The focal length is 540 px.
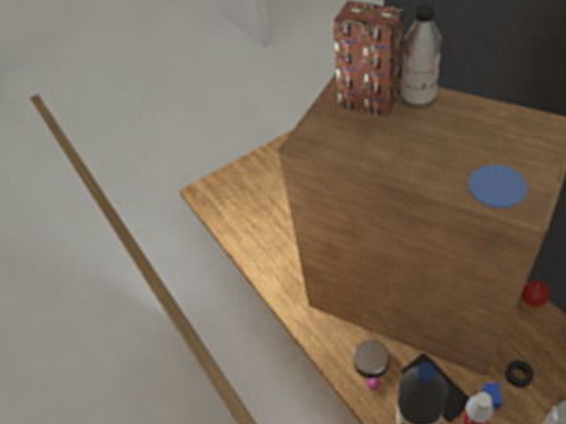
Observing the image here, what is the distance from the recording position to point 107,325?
214.0cm

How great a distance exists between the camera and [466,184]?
33.57 inches

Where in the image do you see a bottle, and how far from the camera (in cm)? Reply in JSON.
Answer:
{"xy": [420, 60], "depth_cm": 90.4}

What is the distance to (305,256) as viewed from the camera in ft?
3.880

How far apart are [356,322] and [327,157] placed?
1.722ft

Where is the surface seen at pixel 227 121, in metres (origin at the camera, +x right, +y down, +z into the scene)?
(-0.278, -0.460, 2.841)

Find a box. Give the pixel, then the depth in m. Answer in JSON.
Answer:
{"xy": [368, 57], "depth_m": 0.905}

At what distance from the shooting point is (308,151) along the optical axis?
950mm

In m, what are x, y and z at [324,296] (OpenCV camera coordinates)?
(0.101, 0.200, 1.276)

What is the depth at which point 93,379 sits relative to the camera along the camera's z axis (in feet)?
6.556

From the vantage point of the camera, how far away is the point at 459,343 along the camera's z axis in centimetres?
112.4

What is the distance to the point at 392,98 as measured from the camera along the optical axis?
970 mm

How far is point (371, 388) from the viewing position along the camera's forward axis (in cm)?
117.8
